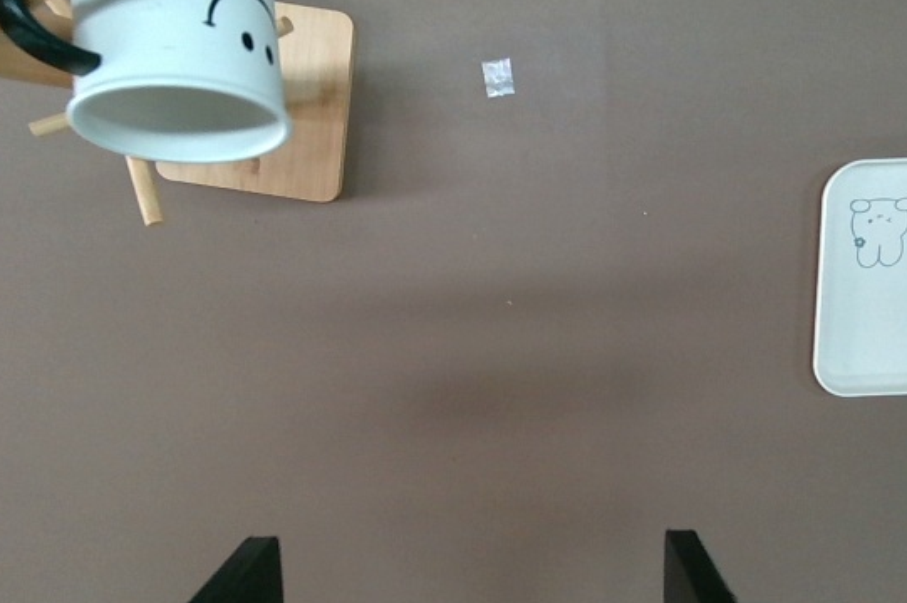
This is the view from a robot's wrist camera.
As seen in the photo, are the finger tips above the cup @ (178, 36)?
No.
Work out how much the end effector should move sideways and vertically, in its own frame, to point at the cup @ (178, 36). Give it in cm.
Left: 12.6 cm / up: 16.0 cm.
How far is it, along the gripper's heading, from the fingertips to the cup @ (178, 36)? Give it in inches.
4.3 in.
